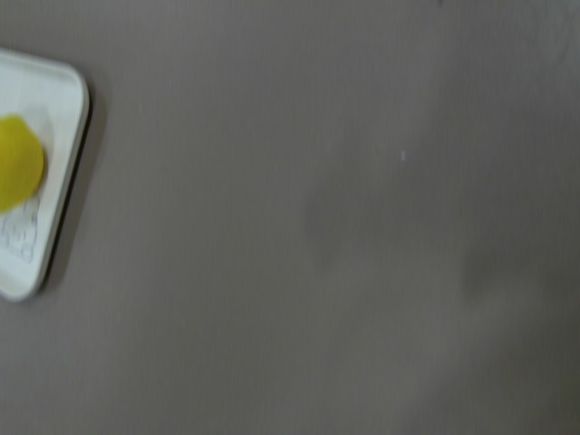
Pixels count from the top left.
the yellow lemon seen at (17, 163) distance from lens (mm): 362
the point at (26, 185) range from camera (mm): 377
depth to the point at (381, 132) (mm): 265
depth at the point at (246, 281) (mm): 303
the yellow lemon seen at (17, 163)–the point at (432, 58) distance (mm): 344
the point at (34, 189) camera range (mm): 389
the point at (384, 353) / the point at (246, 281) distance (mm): 108
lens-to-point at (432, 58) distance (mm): 253
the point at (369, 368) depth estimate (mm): 263
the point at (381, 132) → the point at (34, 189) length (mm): 322
